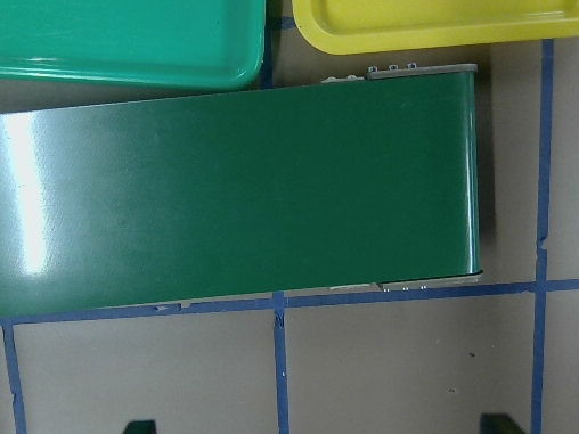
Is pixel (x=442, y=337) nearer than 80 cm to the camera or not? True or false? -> True.
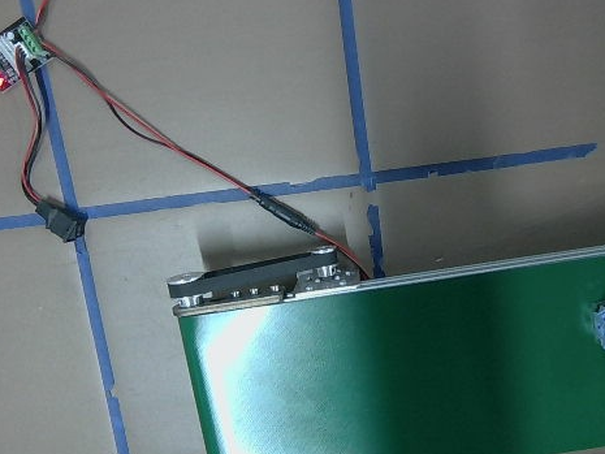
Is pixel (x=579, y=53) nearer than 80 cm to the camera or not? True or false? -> True.
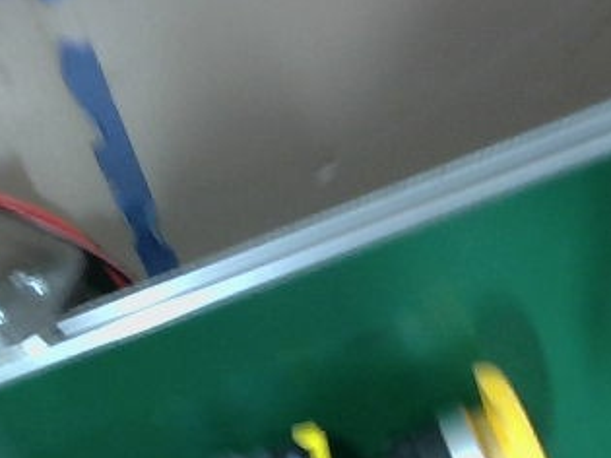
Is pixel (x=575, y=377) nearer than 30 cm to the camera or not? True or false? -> True.
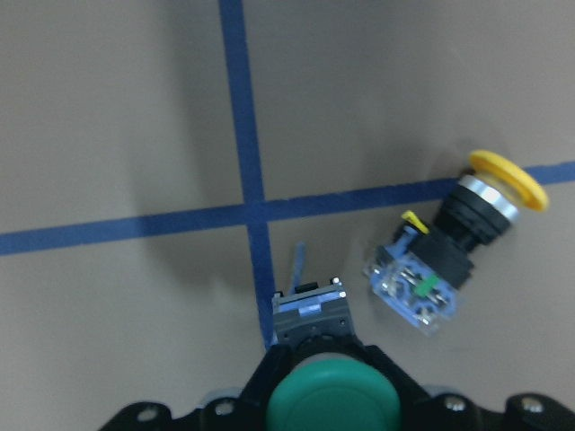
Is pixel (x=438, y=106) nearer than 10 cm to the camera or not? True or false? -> False.
